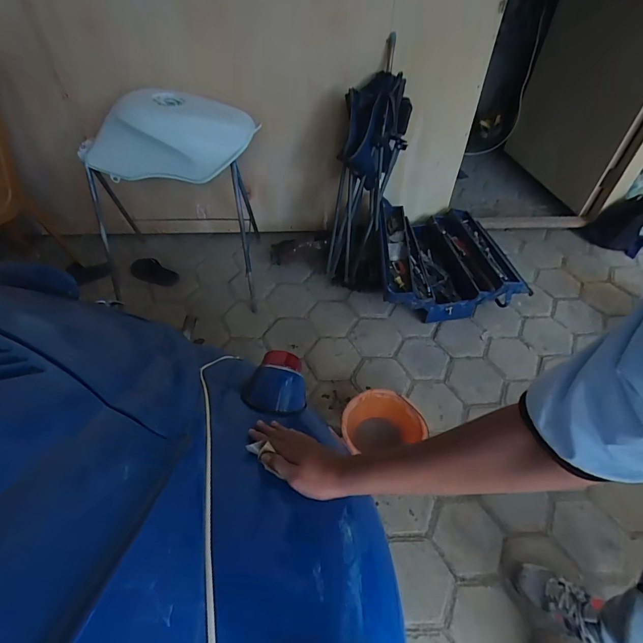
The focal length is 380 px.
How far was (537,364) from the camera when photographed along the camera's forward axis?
1506mm

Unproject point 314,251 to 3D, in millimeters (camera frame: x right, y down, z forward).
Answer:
(-30, -312, 1690)

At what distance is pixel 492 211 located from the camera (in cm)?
219.6

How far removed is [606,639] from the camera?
84.2 cm

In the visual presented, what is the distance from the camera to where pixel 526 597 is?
98.2 cm

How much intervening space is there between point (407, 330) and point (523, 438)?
120.2cm

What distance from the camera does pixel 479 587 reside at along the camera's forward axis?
3.315 feet

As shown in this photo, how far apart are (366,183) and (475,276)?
0.60m

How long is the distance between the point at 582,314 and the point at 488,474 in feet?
5.19

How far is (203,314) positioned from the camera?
5.711 feet

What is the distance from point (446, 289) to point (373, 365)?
477mm

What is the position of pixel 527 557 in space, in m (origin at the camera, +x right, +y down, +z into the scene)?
(0.564, 0.646, 1.044)

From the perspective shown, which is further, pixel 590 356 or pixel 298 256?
pixel 298 256

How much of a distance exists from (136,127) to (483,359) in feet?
4.89

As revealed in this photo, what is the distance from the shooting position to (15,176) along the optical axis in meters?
1.64

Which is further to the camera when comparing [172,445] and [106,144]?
[106,144]

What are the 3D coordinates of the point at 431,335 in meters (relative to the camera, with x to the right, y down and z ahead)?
(0.445, 0.057, 1.548)

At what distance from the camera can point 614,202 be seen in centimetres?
192.6

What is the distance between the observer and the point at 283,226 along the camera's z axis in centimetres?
193.8

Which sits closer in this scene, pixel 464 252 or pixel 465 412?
pixel 465 412

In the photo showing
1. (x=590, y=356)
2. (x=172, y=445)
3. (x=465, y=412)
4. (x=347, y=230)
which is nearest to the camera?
(x=590, y=356)

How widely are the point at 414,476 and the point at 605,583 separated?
3.398 ft

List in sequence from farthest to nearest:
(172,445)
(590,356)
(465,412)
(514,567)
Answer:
(465,412) → (514,567) → (172,445) → (590,356)
